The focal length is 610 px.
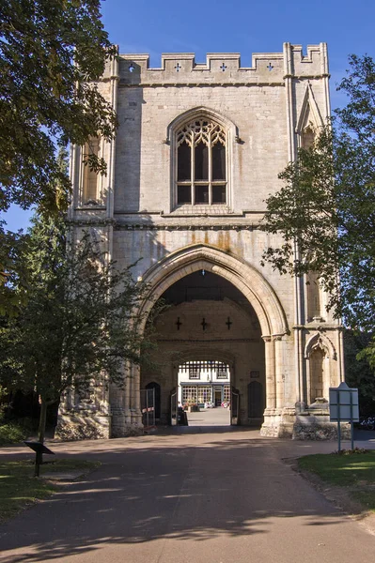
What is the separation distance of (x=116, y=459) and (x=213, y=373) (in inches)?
2184

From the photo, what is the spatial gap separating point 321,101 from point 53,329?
52.2 feet

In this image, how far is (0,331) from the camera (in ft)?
45.8

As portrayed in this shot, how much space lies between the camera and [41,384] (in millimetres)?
12828

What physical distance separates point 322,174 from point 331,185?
273mm

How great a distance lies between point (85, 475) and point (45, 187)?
581cm

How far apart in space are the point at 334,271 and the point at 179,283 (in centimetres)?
1845

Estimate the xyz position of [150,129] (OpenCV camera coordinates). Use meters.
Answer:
(-1.45, -6.06, 24.30)

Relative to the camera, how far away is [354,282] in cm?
1045

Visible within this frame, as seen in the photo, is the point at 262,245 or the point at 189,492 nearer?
the point at 189,492

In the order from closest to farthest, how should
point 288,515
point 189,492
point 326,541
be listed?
point 326,541 → point 288,515 → point 189,492

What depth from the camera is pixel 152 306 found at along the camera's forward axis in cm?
2289

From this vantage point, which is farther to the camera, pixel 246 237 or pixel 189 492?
pixel 246 237

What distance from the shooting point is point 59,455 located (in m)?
15.9

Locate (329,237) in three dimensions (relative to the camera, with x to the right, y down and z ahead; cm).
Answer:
(264, -81, 1141)

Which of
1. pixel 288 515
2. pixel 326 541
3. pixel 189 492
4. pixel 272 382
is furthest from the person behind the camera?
pixel 272 382

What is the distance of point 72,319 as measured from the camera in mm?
12930

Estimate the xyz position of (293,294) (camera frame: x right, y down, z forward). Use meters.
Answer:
(3.89, 0.46, 22.44)

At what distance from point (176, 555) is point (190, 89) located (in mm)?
21297

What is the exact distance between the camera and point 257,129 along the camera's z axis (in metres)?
24.2

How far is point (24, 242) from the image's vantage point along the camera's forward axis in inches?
284

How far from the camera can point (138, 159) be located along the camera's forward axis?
24.0 metres

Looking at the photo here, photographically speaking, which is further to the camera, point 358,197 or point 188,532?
point 358,197
